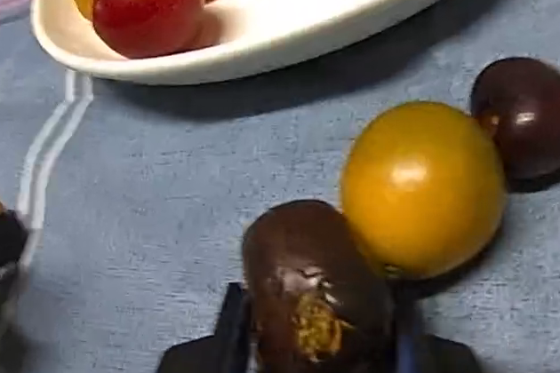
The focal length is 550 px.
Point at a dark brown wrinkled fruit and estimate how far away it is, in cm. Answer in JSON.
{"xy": [320, 305], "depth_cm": 9.8}
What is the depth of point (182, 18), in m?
0.181
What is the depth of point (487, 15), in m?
0.165
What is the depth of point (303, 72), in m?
0.179
